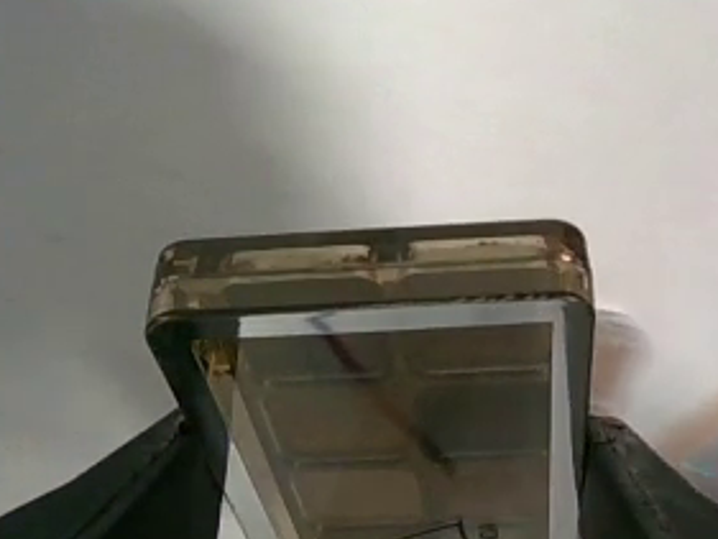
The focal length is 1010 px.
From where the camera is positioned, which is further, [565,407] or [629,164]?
[629,164]

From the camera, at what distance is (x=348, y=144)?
0.213 metres

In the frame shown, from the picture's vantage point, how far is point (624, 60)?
0.220 meters

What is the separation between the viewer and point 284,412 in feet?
0.433

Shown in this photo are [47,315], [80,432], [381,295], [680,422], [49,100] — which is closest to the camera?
[381,295]

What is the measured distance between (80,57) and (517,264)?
4.25 inches

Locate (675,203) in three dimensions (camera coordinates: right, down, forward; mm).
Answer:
(80, -17, 249)

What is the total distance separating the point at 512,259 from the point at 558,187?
0.128 meters

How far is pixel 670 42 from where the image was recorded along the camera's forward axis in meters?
0.221

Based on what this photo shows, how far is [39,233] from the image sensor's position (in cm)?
20.5

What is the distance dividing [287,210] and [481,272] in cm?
11.1

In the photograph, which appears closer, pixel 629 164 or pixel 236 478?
pixel 236 478

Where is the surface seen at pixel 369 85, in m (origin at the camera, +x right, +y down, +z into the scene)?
(0.002, -0.037, 0.207)

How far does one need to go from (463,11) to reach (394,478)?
0.102 m

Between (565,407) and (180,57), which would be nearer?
(565,407)

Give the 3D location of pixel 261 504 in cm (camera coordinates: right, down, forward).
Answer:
(-1.4, 3.5, 15.1)

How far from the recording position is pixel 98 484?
0.366 ft

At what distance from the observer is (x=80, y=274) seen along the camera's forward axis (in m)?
0.213

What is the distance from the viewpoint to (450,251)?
0.114m

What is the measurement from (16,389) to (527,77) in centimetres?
13.0

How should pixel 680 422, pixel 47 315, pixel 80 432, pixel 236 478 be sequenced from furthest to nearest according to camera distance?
pixel 680 422 → pixel 80 432 → pixel 47 315 → pixel 236 478

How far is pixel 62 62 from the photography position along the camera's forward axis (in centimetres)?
18.7

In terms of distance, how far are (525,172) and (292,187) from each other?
0.054 meters
